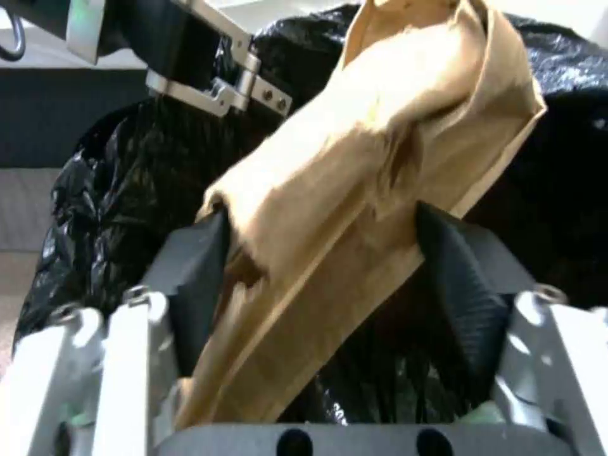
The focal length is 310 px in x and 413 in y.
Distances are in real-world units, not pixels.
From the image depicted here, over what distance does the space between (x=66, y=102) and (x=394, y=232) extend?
1.823 feet

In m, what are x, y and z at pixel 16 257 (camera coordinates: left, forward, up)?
(0.552, 0.593, -0.044)

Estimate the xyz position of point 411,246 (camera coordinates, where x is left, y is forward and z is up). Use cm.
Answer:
(-4.5, 12.8, -0.6)

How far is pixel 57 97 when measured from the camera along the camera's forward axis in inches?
18.55

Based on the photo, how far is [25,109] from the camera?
471 mm

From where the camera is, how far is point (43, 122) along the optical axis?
482 mm

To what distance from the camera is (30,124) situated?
18.89 inches

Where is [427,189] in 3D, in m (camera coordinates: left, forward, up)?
(-0.049, 0.120, 0.011)

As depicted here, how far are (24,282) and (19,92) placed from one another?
254 mm

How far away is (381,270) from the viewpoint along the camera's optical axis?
0.421 feet

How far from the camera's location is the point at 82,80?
0.469 metres

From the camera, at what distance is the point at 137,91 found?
1.609 feet

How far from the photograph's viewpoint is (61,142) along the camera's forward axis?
0.495 m

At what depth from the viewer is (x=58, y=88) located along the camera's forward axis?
1.533 feet
